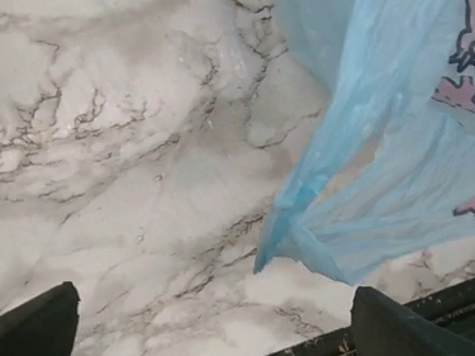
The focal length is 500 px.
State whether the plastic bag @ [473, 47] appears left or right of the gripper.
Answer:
From what I can see, right.
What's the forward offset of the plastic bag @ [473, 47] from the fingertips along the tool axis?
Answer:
Around 249 millimetres to go.
